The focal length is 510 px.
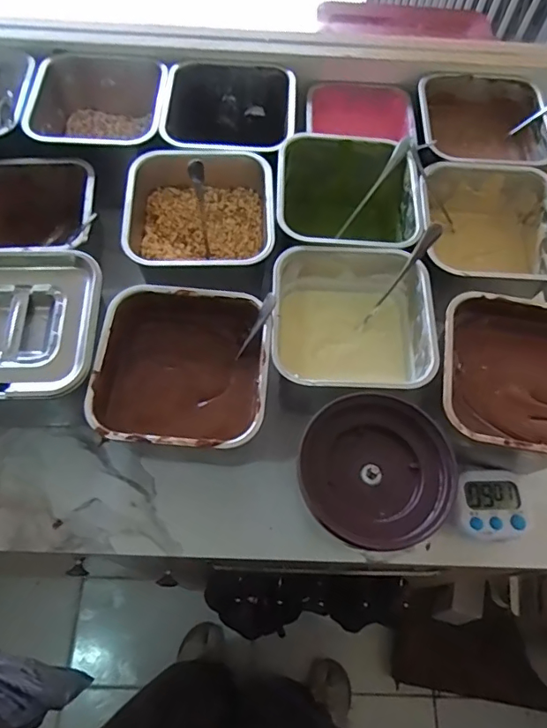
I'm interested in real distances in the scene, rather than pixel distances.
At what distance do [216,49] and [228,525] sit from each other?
1.680ft

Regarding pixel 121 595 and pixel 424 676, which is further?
pixel 121 595

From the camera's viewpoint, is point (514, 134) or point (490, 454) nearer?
point (490, 454)

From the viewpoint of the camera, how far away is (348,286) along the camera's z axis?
1.622ft

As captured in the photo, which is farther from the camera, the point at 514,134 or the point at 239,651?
the point at 239,651

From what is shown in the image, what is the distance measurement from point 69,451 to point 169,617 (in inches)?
40.83

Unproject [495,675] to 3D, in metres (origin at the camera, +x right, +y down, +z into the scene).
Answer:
(0.449, 0.632, 1.024)

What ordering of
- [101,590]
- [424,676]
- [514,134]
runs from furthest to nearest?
[101,590] > [424,676] > [514,134]

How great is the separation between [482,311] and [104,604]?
121.2 cm

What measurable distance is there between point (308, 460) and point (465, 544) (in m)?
0.187

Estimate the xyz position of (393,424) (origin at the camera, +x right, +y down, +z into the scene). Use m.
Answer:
(0.096, 0.048, 0.402)

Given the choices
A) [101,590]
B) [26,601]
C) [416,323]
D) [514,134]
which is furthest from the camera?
[101,590]

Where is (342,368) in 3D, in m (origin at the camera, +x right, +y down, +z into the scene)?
(0.066, 0.005, 0.478)

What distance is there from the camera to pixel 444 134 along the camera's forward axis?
1.901 ft

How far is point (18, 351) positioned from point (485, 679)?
1097 millimetres

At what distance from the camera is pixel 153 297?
1.470ft

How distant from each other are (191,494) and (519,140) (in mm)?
527

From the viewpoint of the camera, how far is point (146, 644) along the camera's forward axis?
1310mm

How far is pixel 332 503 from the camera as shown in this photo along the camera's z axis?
37.1 centimetres

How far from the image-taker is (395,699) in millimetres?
1069

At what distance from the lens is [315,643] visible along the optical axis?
1170mm

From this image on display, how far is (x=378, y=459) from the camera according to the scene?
40.0 cm

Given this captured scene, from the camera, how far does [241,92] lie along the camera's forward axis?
0.588 meters
